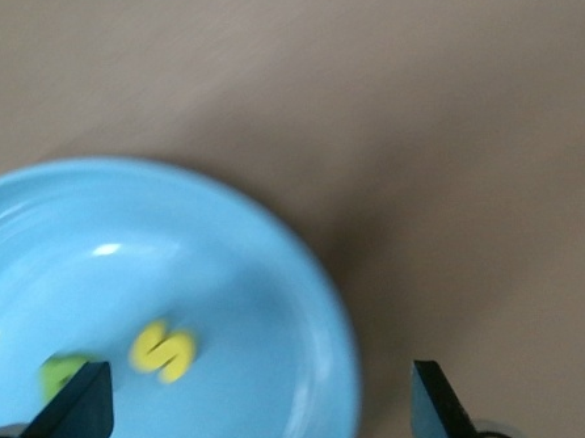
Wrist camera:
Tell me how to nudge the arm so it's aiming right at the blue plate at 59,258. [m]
Left 0.087 meters, up 0.026 meters.
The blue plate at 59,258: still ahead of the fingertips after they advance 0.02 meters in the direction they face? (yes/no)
Yes.
